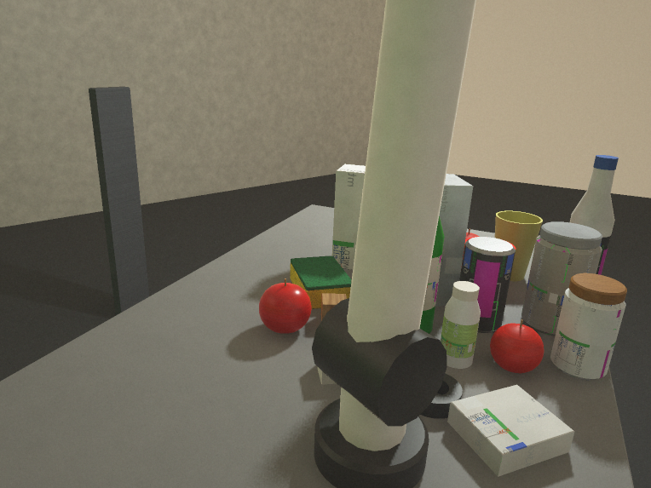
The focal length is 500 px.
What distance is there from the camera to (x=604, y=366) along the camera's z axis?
1.920ft

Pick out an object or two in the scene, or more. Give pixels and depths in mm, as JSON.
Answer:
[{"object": "jar", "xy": [556, 269], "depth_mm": 657}, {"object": "box", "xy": [509, 429], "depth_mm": 470}, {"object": "bottle", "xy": [461, 324], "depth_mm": 587}]

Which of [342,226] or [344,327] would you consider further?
[342,226]

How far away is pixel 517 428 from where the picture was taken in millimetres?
471

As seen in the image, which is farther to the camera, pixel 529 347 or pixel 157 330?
pixel 157 330

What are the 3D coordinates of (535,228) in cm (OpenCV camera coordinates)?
(34.9, -2.5, 82.2)

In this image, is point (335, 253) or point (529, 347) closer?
point (529, 347)

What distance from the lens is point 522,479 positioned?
0.45 meters

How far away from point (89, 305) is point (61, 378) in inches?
70.38

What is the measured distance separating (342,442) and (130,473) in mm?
188

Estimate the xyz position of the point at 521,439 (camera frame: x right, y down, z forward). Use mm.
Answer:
(182, 181, 458)

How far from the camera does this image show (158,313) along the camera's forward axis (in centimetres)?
70.6

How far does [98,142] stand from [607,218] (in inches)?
66.18

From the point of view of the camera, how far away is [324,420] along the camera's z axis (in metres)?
0.46

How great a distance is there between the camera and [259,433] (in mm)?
490

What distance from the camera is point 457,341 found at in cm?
59.5

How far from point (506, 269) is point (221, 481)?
43.6cm

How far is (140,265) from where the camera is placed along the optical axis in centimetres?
210.3
